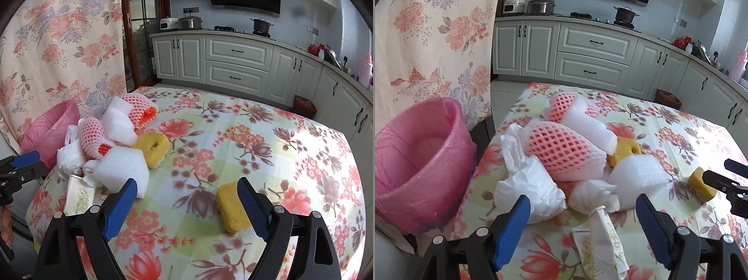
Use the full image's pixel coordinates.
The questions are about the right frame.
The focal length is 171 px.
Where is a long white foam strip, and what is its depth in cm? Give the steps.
Position in the image: (587, 124)
Edges: (568, 108), (616, 140)
Span in the image = √((616 − 568)² + (140 − 108)²) = 58 px
Real span ≈ 8.8 cm
Distance = focal length × real span / span in the image = 171 × 8.8 / 58 = 25.9 cm
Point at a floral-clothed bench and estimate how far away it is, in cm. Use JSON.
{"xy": [690, 137], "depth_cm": 41.7}
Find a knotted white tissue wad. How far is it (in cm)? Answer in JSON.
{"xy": [593, 196], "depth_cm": 19.8}
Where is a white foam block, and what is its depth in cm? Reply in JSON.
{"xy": [637, 175], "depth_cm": 20.0}
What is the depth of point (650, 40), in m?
1.25
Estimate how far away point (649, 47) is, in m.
1.31
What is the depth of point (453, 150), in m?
0.19
